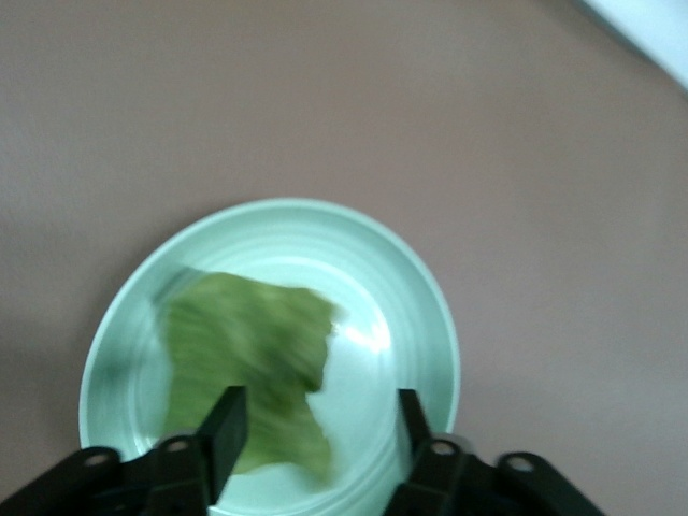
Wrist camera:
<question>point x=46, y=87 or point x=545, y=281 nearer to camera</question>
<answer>point x=46, y=87</answer>
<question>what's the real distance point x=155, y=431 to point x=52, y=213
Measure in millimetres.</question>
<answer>approx. 114 millimetres</answer>
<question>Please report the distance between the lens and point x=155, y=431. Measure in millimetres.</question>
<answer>approx. 199 millimetres</answer>
